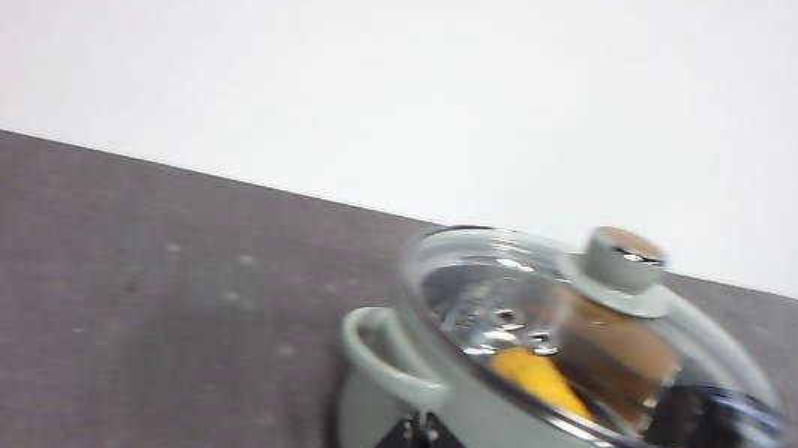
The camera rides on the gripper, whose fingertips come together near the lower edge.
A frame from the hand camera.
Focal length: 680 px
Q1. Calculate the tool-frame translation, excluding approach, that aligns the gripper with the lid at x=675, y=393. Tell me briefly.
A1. It's 0.177 m right and 0.155 m down.

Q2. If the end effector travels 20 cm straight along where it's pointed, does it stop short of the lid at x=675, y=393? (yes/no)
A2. Yes

